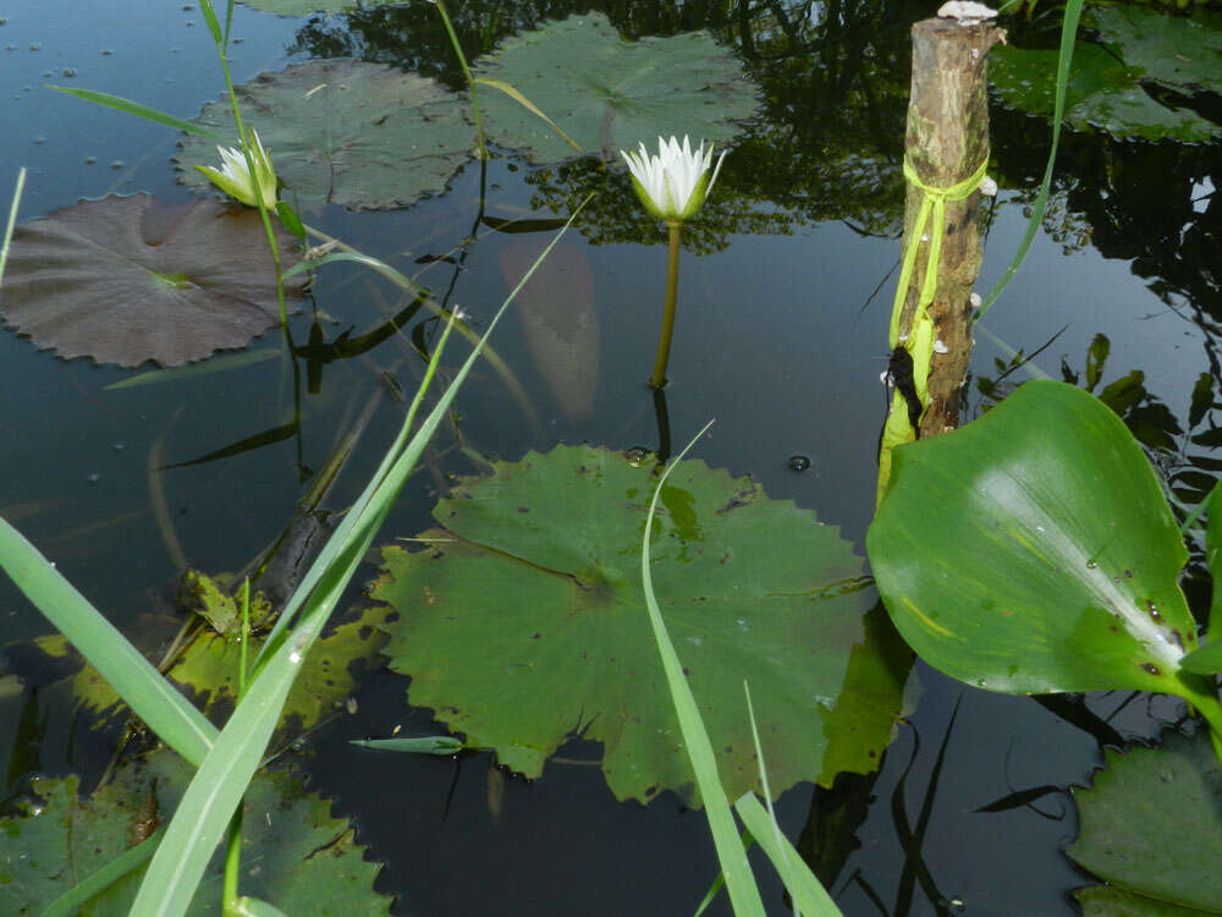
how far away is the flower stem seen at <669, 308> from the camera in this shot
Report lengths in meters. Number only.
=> 0.863
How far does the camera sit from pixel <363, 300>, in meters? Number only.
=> 0.994
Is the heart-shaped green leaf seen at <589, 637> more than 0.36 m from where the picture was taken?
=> Yes.
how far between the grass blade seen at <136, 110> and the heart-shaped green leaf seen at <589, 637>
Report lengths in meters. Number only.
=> 0.402
